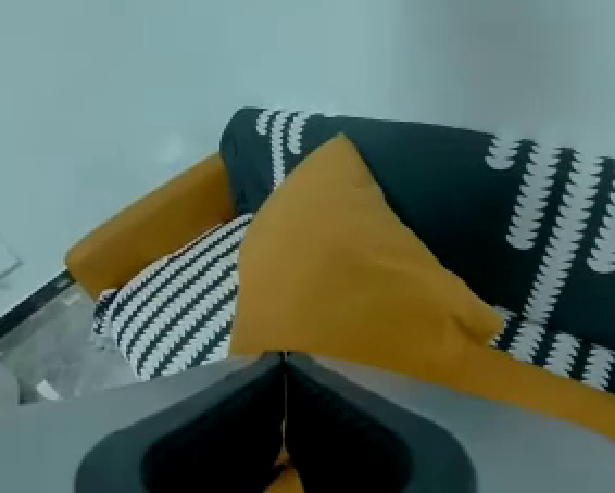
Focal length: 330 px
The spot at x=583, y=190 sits 41.1 cm from the camera.
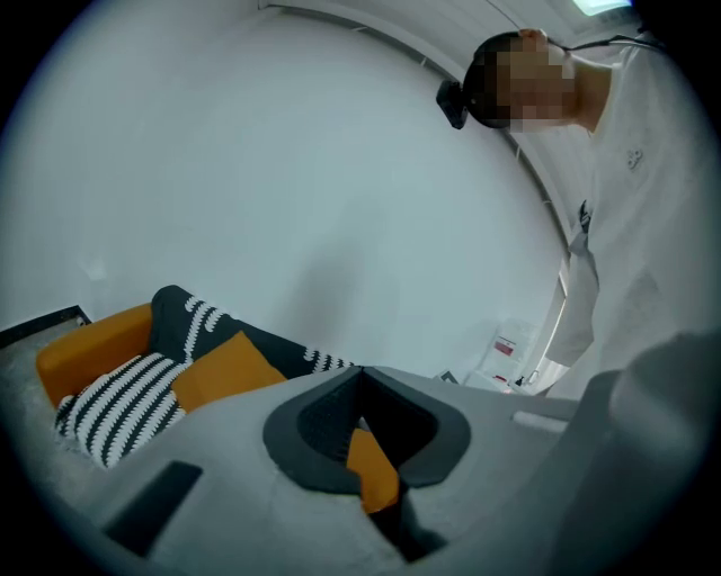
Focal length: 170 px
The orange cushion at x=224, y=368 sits 47.8 cm from the camera.
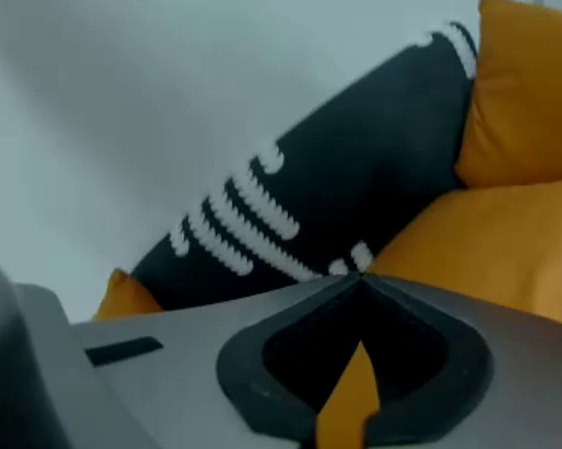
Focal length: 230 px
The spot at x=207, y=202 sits 46.7 cm from the camera.
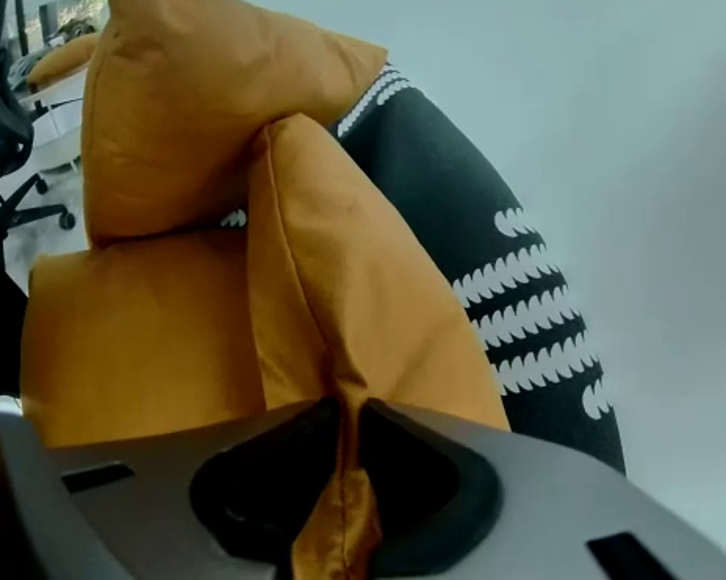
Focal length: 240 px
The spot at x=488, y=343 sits 31.3 cm from the camera.
